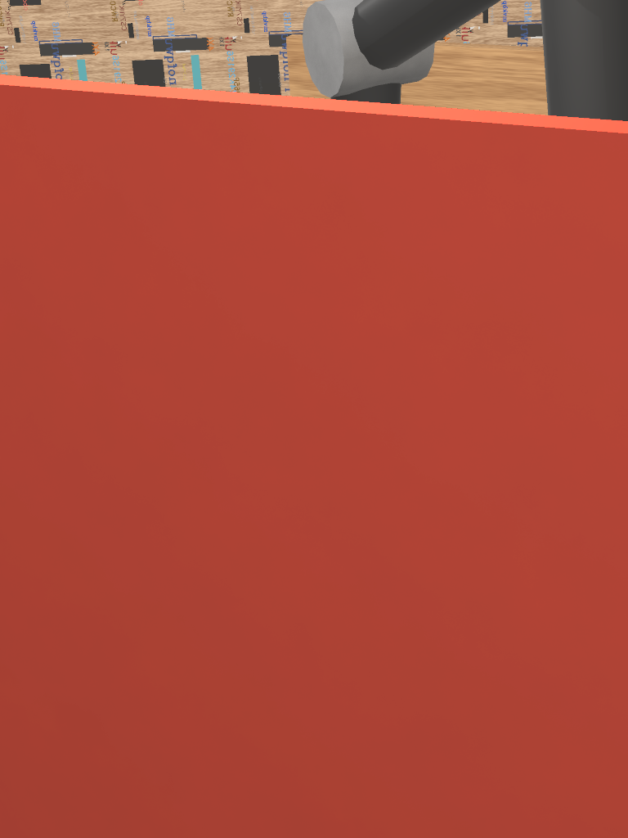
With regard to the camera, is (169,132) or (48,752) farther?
(48,752)

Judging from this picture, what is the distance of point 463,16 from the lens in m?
1.405

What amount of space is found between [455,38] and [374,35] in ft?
10.164

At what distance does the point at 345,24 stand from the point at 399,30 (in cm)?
9.0

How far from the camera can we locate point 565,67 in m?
1.234

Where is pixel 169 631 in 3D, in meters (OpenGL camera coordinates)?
(-0.095, -0.140, -1.018)

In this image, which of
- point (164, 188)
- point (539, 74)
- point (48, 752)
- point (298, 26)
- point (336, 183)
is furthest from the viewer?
point (298, 26)

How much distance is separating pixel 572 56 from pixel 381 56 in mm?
345

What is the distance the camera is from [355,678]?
3.130 ft

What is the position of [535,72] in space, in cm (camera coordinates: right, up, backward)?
(28.5, 44.5, -199.0)

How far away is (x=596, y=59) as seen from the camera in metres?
1.222

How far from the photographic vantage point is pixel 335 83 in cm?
157.7

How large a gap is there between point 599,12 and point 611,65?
1.68 inches

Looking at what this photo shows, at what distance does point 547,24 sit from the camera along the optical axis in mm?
1237

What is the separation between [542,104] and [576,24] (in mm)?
798

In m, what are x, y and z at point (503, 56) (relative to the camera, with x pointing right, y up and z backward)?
(0.245, 0.468, -2.003)

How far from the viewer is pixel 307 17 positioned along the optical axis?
5.243ft

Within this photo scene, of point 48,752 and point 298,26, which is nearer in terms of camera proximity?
point 48,752

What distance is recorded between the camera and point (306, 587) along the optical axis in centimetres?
94.2

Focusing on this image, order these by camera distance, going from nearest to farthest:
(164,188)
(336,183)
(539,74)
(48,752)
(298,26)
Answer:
(336,183), (164,188), (48,752), (539,74), (298,26)

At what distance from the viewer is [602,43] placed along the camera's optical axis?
121.8 centimetres

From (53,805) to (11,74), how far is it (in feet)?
12.642
